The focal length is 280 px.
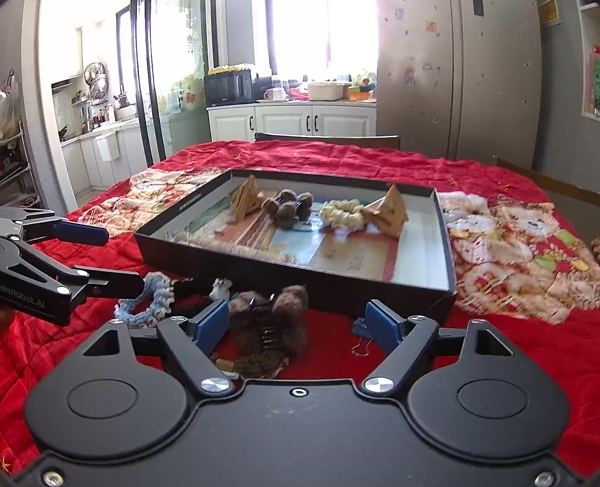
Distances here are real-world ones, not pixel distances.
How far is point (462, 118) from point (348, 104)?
773 mm

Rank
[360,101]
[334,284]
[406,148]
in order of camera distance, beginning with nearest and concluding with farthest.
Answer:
[334,284]
[406,148]
[360,101]

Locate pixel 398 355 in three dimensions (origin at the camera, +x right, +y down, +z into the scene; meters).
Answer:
(0.028, 0.033, 0.069)

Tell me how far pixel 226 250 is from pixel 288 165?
0.311 meters

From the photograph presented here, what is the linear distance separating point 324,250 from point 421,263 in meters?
0.102

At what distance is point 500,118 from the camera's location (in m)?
1.043

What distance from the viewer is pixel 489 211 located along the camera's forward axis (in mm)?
360

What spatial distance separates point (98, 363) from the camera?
0.053 meters

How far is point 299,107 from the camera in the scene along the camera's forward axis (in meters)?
1.790

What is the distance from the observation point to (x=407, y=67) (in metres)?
1.121

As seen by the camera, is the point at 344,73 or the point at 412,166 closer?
the point at 412,166

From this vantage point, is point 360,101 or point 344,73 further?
point 344,73

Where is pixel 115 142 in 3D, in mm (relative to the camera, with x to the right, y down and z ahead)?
(-1919, -975, 2363)

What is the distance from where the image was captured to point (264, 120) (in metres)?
1.921

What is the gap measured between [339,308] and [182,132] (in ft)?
7.187

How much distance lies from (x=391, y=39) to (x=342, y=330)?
1416 mm

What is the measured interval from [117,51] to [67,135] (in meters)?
1.341

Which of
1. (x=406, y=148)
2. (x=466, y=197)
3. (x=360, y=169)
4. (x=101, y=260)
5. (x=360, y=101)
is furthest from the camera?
(x=360, y=101)

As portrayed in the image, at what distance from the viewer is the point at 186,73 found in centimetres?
190.2

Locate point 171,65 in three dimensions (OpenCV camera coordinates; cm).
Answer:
(-100.0, -135.1, 175.0)

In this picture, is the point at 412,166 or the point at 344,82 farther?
the point at 344,82

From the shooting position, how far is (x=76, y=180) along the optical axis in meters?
2.721

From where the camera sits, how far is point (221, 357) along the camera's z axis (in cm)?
17.9
